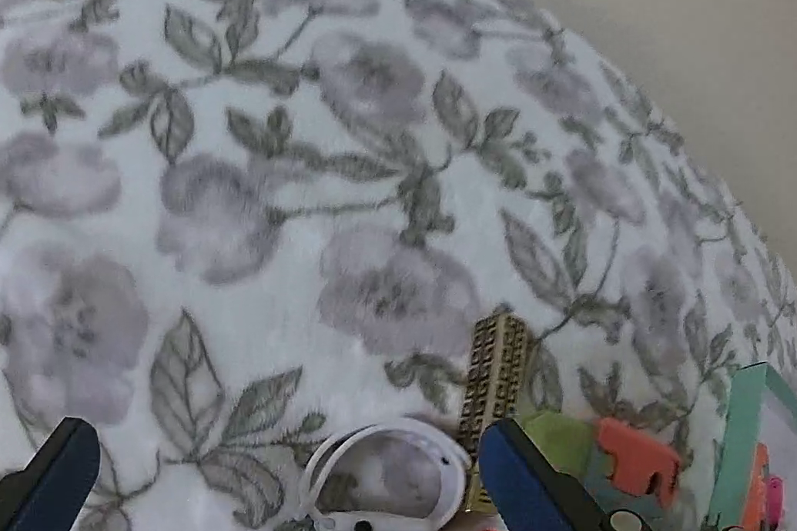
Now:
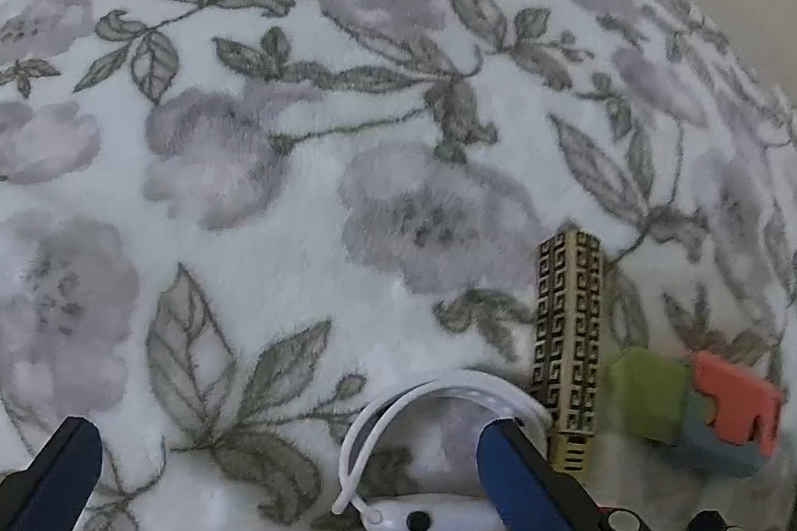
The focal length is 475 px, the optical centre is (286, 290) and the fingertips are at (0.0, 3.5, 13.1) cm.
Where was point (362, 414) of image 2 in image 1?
[323, 445]
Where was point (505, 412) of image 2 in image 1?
[434, 452]
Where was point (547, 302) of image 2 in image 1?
[477, 369]
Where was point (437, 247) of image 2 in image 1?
[393, 317]
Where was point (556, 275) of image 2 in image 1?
[486, 349]
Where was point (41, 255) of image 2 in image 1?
[63, 285]
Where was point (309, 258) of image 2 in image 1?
[289, 316]
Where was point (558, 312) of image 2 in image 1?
[485, 378]
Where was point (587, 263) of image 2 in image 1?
[512, 341]
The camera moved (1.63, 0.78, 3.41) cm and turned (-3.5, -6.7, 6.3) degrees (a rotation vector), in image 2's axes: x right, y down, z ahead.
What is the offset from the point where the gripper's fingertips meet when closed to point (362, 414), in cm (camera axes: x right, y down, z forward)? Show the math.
Match in image 1: (323, 445)
Lens distortion: small
With the camera's turn undone = (323, 445) rotated by (3.5, 6.7, -6.3) degrees = (394, 408)
Parallax in x = 394 - 362 = 32 px
Pixels from centre = 394 - 286 = 108 px
Depth = (focal length * move right - pixels from centre * move ahead) / parallax = (475 * 1.63 - 108 * 3.41) / 32 = (774.25 - 368.28) / 32 = 405.97 / 32 = 12.7 cm
Right of the camera = (x - centre x) * depth / focal length = (362 - 286) * 12.7 / 475 = 2.0 cm
Down from the camera = (y - centre y) * depth / focal length = (414 - 290) * 12.7 / 475 = 3.3 cm
From the fingertips = (right, down, depth) - fingertips = (2.0, 3.3, 12.7) - (0.0, 3.5, 13.1) = (2.0, -0.2, -0.4) cm
Would the fingertips close on that exact spot? maybe
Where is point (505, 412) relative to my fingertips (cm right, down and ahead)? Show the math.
Match in image 1: (434, 452)
Lens distortion: too large to triangulate
Depth by eye ≈ 12.5 cm
Right of the camera ≈ 6.4 cm
Down from the camera ≈ 3.5 cm
From the fingertips = (right, down, depth) - fingertips = (6.4, 3.5, 12.5) - (0.0, 3.5, 13.1) = (6.4, 0.0, -0.6) cm
Would the fingertips close on that exact spot? no
